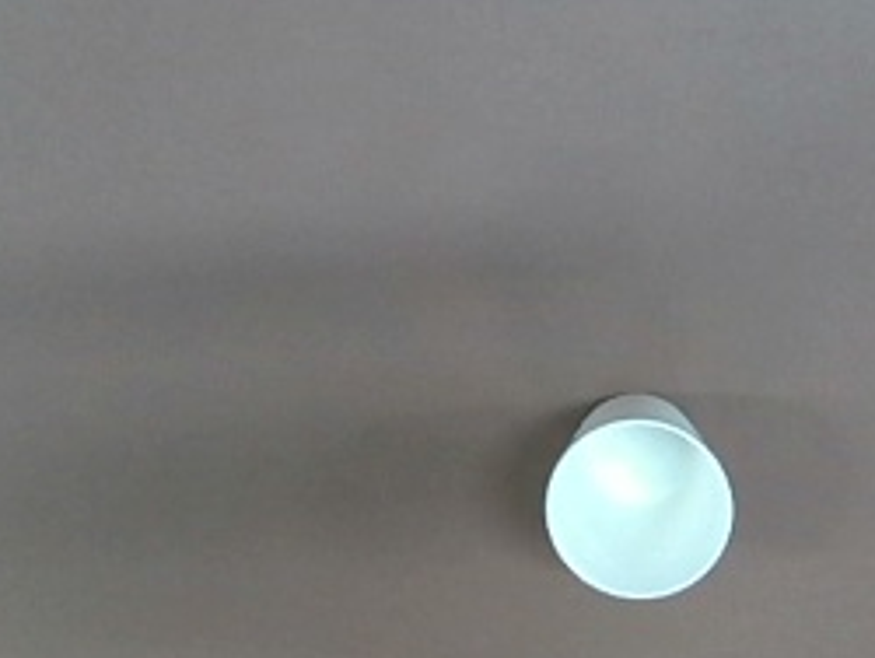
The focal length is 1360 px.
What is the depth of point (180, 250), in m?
0.621
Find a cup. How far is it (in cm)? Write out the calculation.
Pixel: (638, 484)
Endpoints: (575, 438), (706, 570)
Span in the image = √((706 - 575)² + (570 - 438)²) = 186 px
True span ≈ 7.7 cm
Distance from the camera = focal length · true span / span in the image = 1360 · 7.7 / 186 = 56.3 cm
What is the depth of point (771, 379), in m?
0.627
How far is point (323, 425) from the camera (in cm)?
63.4
